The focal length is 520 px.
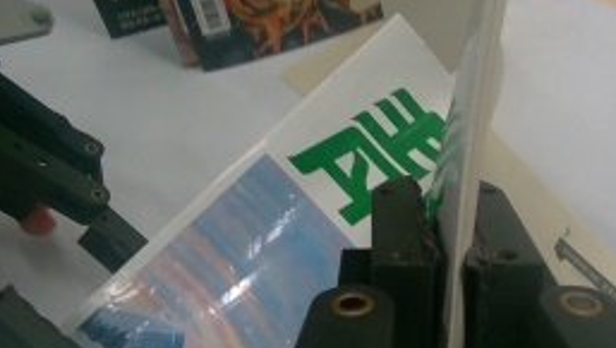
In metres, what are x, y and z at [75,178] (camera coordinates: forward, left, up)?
(0.226, 0.092, -0.002)

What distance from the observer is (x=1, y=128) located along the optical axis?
219 mm

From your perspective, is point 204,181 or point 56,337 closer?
point 56,337

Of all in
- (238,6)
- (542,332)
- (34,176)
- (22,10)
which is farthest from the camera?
(238,6)

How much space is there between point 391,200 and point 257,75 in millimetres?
289

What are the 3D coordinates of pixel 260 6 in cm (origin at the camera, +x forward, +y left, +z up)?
(36.8, 3.1, 11.5)

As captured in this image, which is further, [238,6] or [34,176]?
[238,6]

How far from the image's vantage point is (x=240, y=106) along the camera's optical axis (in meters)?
0.357

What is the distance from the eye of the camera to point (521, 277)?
0.236ft

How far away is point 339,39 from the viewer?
392 mm

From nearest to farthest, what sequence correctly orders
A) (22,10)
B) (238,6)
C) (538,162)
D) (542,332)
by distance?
(542,332), (22,10), (538,162), (238,6)

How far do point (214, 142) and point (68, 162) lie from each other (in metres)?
0.114

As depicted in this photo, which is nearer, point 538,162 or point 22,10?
point 22,10

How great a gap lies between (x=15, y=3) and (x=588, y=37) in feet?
1.141

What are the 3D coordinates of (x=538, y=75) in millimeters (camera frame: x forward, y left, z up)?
(338, -157, 67)

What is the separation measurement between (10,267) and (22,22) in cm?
16.5

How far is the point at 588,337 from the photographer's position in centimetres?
5.9

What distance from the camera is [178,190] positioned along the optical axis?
314 millimetres

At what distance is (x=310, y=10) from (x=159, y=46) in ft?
0.403

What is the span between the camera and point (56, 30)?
17.92 inches

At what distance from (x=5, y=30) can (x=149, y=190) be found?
0.495 feet

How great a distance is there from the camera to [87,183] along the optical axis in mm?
228

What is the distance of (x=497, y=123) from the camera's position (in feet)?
1.026
